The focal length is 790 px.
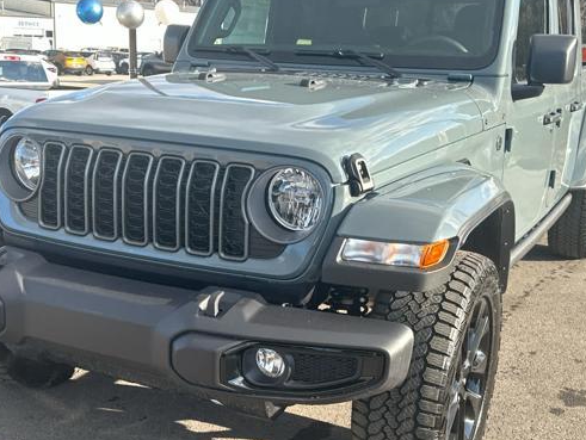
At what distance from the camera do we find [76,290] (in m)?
2.64

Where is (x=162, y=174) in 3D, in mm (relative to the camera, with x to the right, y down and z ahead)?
(-449, -156, 2735)

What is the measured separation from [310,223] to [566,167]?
338 centimetres

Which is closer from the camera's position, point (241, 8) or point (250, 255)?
point (250, 255)

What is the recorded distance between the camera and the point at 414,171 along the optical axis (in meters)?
3.00

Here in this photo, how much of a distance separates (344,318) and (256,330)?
0.93 ft

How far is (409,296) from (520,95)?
1.76m

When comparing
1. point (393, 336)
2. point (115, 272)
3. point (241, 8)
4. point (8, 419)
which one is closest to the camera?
point (393, 336)

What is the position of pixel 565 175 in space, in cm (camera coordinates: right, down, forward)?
(186, -30, 542)

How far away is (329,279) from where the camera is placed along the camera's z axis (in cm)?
246

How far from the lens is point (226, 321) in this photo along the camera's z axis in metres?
2.42

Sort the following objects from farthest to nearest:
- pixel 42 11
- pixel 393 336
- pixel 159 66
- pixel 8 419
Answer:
pixel 42 11, pixel 159 66, pixel 8 419, pixel 393 336

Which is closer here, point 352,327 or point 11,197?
point 352,327

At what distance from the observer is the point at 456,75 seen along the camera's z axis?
3.81m

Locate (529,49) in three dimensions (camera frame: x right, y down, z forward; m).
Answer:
(1.12, -0.81, 3.76)

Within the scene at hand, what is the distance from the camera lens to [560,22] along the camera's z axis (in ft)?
16.4

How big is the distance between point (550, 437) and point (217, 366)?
1872 millimetres

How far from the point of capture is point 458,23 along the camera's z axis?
3944mm

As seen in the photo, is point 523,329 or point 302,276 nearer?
point 302,276

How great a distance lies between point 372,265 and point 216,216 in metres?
0.57

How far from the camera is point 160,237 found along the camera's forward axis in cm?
277

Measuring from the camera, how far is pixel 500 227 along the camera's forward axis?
3.25m

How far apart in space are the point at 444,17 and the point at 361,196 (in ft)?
5.51
